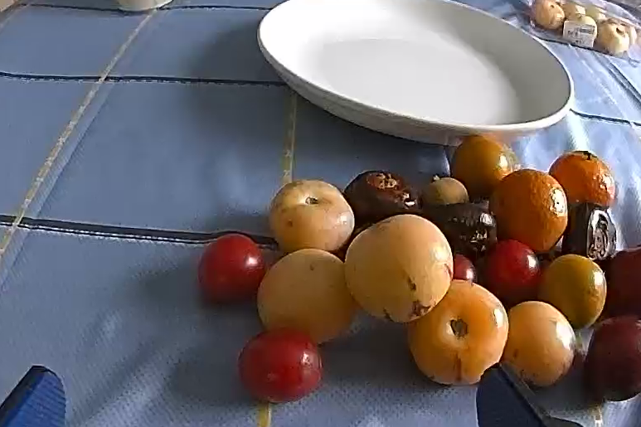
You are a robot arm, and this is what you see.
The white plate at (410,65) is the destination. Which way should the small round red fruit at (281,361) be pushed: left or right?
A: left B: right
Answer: B: right
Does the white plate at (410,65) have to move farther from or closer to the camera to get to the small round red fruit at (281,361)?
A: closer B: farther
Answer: A: closer
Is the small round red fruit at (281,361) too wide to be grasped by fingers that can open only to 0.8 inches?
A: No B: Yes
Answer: B: Yes
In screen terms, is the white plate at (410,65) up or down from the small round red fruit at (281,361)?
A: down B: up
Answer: B: up
